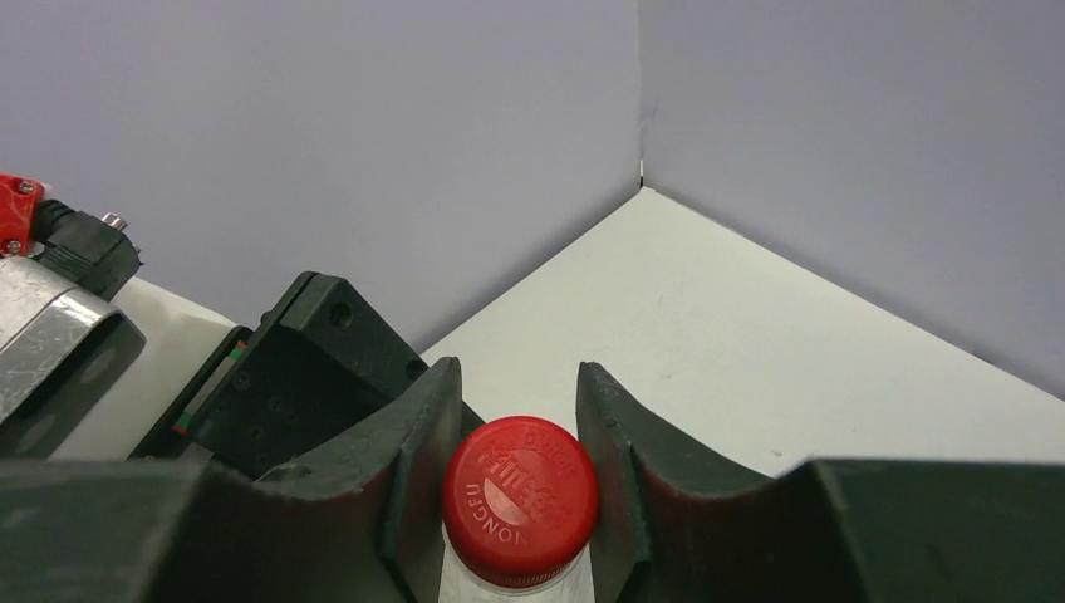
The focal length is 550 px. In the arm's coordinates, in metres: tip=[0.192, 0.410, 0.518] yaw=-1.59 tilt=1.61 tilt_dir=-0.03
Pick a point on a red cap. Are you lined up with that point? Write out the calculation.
Red cap: at (519, 480)
Going straight down, the gripper lands: below the picture
Error right in the picture ≈ 0.005 m
Error up in the picture ≈ -0.043 m (as if seen from straight overhead; perspective puts the point's pixel above the landing spot)
Picture right, in the arm's axes = (cos(yaw), sin(yaw)) = (cos(-1.59), sin(-1.59)) = (-0.019, -1.000)
Picture up, in the arm's axes = (-sin(yaw), cos(yaw)) = (1.000, -0.019)
Move = error right × picture right + error up × picture up = 0.005 × (-0.019, -1.000) + (-0.043) × (1.000, -0.019) = (-0.043, -0.004) m
Target = tip + move = (0.192, 0.410) + (-0.043, -0.004) = (0.149, 0.406) m
Length of the move = √((-0.043)² + (-0.004)²) = 0.043 m
Lined up (within 0.02 m)? 0.043 ≥ 0.02, so no
